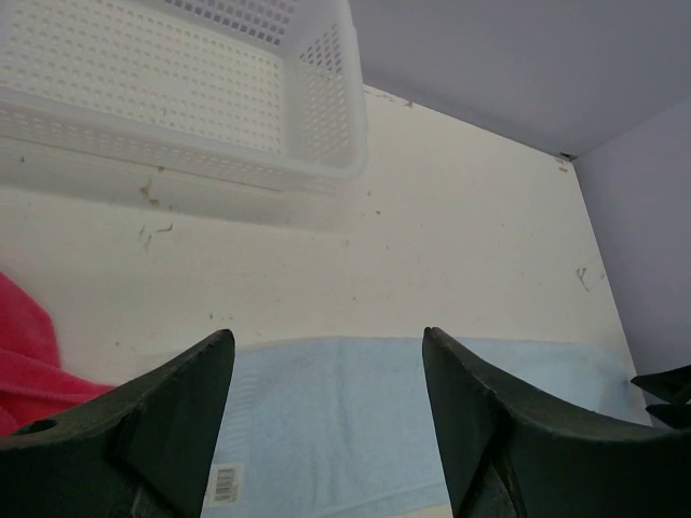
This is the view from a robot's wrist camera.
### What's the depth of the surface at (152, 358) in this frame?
34.5 cm

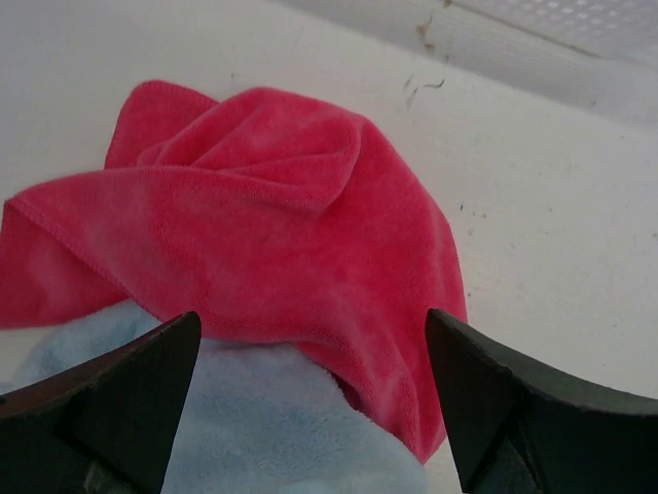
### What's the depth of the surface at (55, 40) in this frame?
25.8 cm

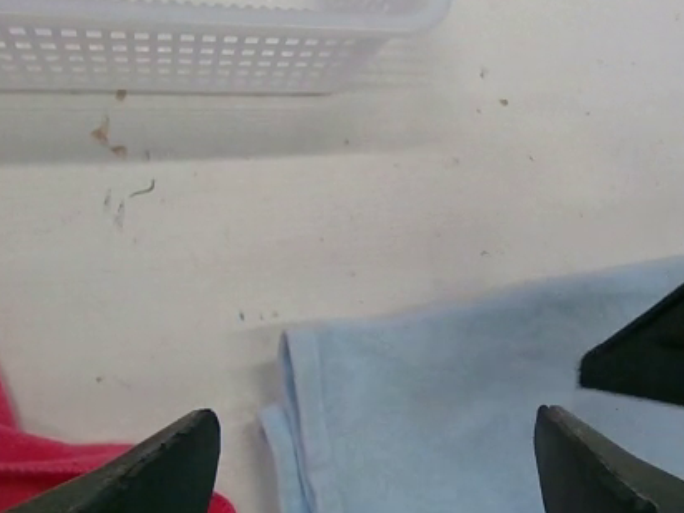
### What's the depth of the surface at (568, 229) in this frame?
43.6 cm

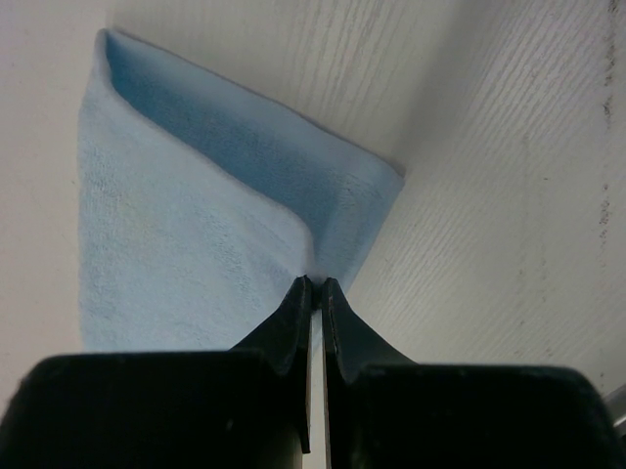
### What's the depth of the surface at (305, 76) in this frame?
16.2 cm

